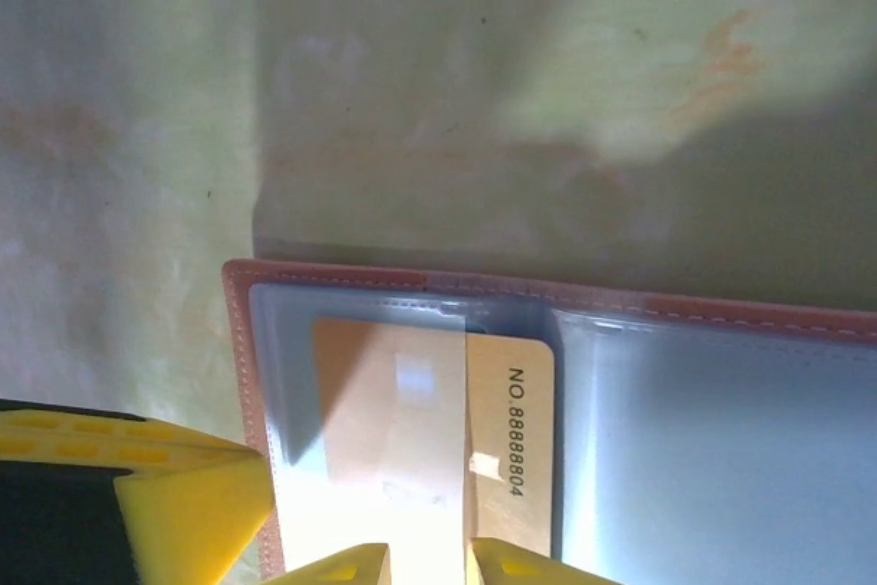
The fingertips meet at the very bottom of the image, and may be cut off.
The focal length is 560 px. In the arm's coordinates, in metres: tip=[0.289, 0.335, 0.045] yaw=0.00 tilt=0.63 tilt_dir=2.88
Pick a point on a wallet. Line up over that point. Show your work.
Wallet: at (711, 483)
Spot straight below the gripper: (496, 503)
Offset right in the image ≈ 0.037 m
Offset up in the image ≈ 0.016 m
Image right, in the arm's axes = (cos(yaw), sin(yaw)) = (cos(0.00), sin(0.00)) = (1.000, 0.000)
Image up, in the arm's axes = (-sin(yaw), cos(yaw)) = (0.000, 1.000)
Move = offset right × image right + offset up × image up = 0.037 × (1.000, 0.000) + 0.016 × (0.000, 1.000) = (0.037, 0.016) m
Goal = tip + move = (0.289, 0.335) + (0.037, 0.016) = (0.326, 0.351) m
Length of the move = √(0.037² + 0.016²) = 0.040 m
Lined up before moving (within 0.02 m)? 0.040 ≥ 0.02, so no
